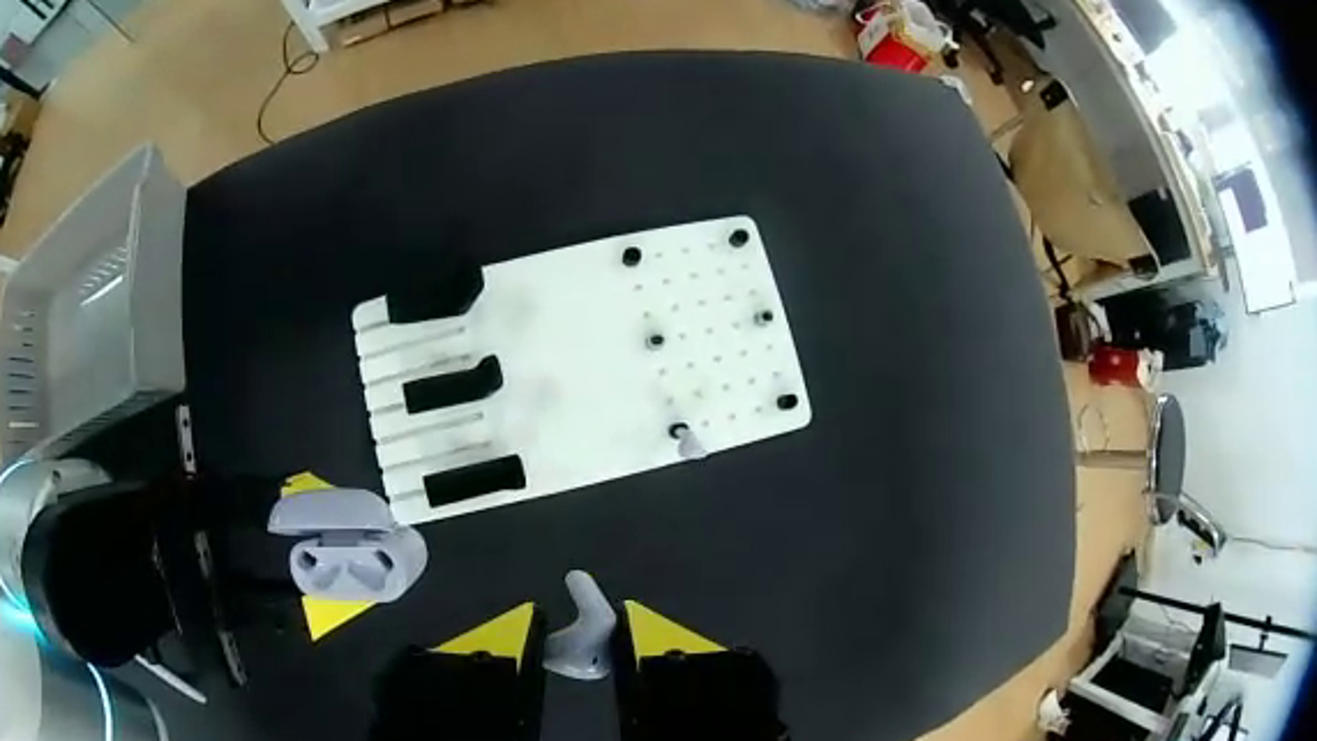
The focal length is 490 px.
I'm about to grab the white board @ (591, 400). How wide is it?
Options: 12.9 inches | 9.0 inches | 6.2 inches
6.2 inches

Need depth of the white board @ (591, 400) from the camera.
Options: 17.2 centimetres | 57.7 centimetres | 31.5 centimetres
31.5 centimetres

